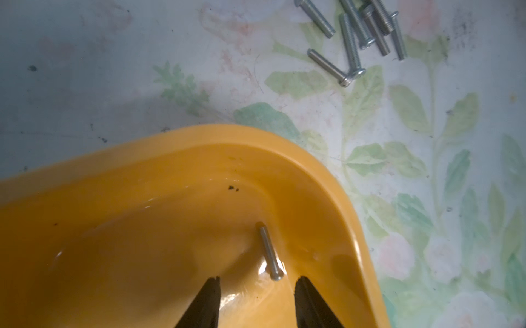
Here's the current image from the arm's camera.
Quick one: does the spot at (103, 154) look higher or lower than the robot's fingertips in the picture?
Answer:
higher
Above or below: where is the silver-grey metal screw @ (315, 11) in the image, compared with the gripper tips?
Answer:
above
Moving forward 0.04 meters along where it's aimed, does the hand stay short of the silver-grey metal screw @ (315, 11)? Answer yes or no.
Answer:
yes
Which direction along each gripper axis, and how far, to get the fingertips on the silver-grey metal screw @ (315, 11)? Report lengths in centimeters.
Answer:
right by 4 centimeters, up by 13 centimeters, forward by 10 centimeters
